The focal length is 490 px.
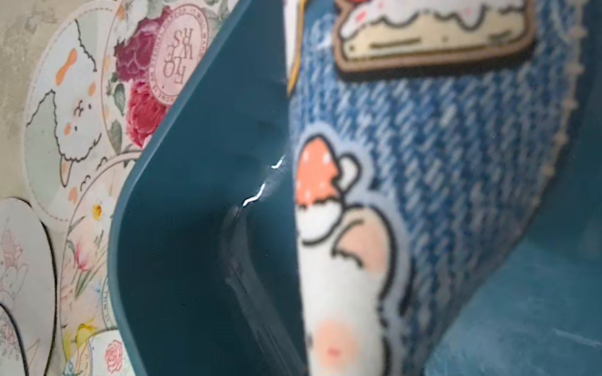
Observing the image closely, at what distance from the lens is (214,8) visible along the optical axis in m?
0.332

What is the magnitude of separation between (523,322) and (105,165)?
12.36 inches

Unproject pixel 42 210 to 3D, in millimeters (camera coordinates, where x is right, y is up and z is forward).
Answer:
(-219, -15, 443)

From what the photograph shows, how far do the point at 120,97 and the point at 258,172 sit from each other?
16.9 cm

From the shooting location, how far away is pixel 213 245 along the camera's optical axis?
0.285m

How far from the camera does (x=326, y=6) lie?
65 mm

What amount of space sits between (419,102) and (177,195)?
21.7 centimetres

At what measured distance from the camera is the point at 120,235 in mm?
252

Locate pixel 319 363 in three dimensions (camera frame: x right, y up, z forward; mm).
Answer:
(3, -21, 66)

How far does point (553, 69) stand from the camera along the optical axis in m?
0.059

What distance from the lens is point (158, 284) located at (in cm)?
25.9

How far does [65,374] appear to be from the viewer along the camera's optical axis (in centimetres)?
40.3

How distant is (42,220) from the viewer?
44.1 centimetres

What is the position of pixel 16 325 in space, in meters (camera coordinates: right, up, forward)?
(-0.239, -0.106, 0.452)

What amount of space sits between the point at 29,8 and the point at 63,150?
0.170 m

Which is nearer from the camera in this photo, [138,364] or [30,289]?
[138,364]

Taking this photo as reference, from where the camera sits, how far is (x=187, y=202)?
0.267 metres

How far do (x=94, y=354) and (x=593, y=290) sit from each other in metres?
0.337

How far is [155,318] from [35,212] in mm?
258
